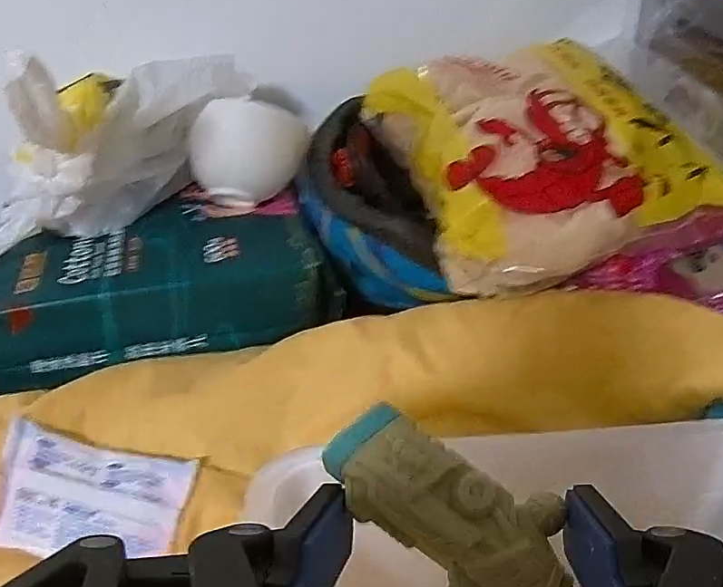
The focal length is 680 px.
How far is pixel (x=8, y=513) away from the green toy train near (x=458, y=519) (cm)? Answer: 33.2 centimeters
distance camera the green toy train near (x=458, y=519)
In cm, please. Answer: 13.6 centimeters
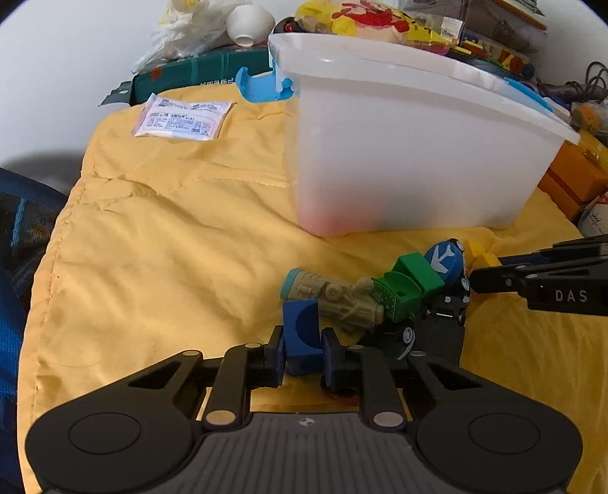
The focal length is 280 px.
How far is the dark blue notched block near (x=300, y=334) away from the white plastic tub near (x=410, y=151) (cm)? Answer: 13.4 centimeters
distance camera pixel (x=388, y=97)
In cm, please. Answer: 12.9 centimeters
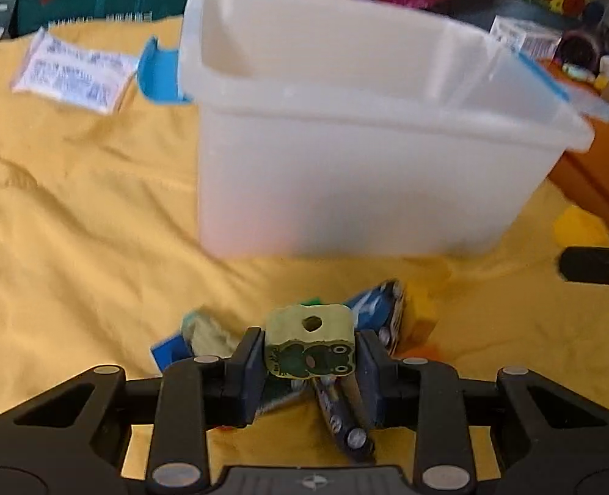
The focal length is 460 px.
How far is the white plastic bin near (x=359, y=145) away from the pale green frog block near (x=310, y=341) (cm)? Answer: 14.1 centimeters
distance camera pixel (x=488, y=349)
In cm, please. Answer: 29.4 centimeters
